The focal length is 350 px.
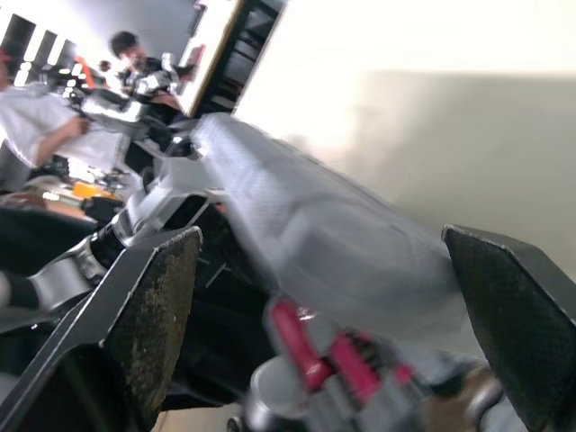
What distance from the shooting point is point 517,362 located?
0.07 meters

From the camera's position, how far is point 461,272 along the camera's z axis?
8.5 cm

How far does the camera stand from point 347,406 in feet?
0.67

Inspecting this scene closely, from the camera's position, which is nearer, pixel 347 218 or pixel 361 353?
pixel 347 218

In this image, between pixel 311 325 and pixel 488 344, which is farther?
pixel 311 325

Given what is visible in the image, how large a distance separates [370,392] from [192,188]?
0.20 meters

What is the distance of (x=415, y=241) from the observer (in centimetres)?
9.2

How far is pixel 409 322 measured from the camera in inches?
3.43

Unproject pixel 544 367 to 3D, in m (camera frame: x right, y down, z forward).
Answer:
(0.045, 0.026, 0.061)

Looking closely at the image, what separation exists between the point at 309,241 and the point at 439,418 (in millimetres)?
124

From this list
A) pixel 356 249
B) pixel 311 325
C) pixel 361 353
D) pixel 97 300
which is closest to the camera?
pixel 97 300

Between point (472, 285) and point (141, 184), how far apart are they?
0.33 meters

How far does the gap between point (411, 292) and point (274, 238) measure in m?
0.04

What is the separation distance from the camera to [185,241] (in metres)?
0.09

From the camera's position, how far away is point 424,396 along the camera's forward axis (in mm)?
163

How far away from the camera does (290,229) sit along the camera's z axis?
0.09 m

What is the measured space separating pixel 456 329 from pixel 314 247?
4.6 cm

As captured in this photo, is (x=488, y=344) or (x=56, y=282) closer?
(x=488, y=344)

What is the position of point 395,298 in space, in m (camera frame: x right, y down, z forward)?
(0.025, 0.019, 0.083)

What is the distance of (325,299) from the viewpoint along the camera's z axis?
0.276ft

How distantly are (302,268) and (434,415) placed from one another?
12.0 centimetres

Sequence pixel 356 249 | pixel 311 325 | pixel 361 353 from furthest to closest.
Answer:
pixel 311 325, pixel 361 353, pixel 356 249

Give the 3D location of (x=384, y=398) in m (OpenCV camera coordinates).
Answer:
(0.050, 0.094, 0.182)
